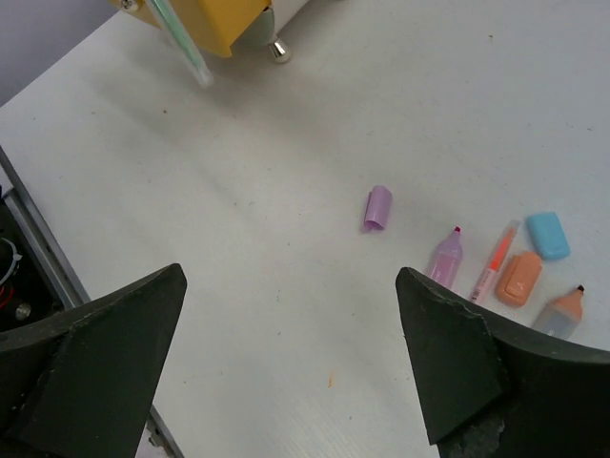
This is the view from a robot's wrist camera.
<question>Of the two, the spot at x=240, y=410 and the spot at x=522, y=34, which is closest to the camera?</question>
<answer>The spot at x=240, y=410.</answer>
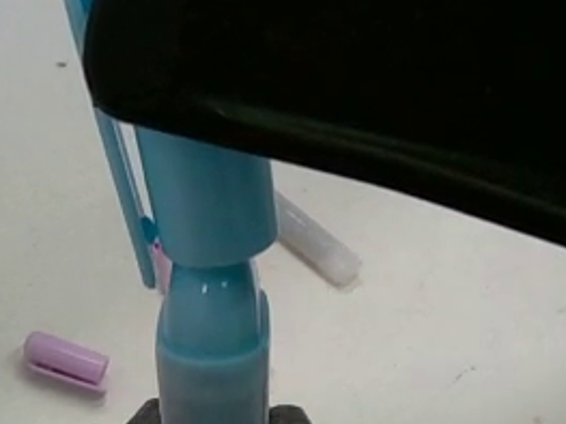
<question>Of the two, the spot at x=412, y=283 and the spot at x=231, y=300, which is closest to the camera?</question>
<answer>The spot at x=231, y=300.</answer>
